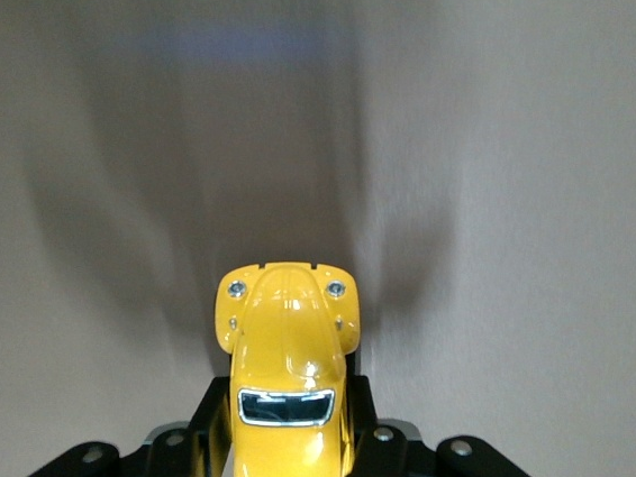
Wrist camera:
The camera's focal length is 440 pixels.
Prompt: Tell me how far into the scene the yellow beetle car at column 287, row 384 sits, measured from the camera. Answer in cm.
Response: Close to 12.0 centimeters.

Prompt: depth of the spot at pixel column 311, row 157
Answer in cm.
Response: Roughly 13.7 centimeters.

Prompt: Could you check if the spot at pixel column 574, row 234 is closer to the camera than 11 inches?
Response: Yes.

